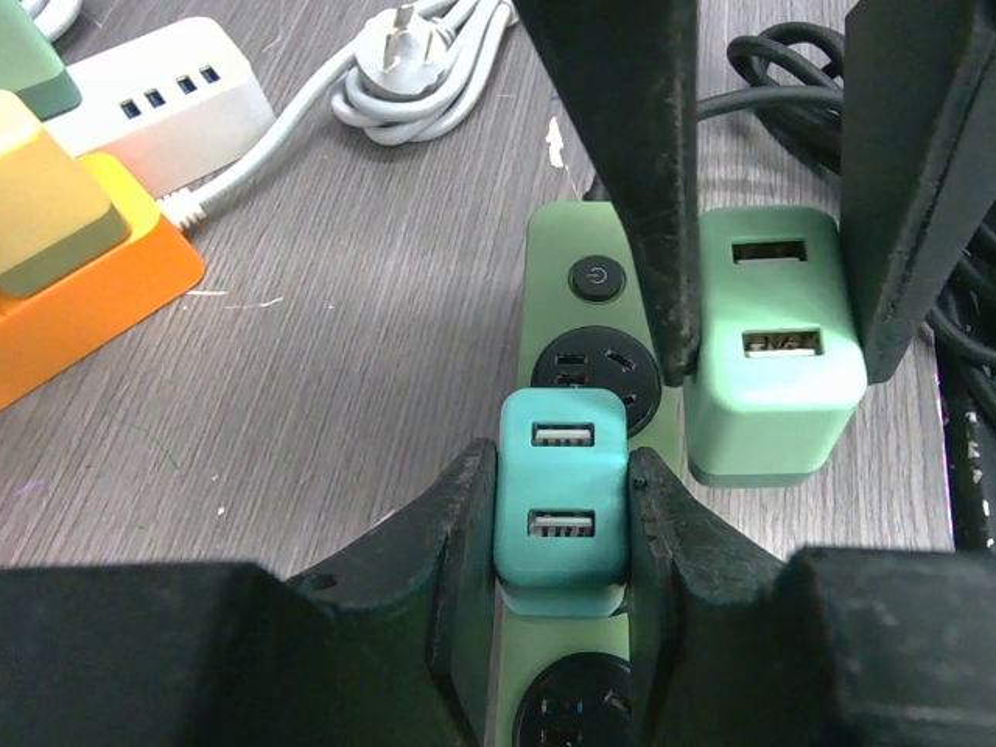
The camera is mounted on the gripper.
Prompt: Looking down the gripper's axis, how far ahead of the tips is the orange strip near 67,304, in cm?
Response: 7.3 cm.

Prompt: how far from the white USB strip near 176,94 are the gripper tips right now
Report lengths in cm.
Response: 21.6 cm.

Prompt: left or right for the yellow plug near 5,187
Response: Left.

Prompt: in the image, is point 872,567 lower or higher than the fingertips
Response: Lower.

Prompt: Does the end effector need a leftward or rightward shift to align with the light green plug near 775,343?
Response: Right.

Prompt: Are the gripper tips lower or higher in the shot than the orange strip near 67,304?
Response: Lower.

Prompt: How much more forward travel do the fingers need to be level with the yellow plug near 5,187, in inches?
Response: 2.9 in.

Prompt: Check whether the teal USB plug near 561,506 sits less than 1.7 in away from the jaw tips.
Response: Yes.

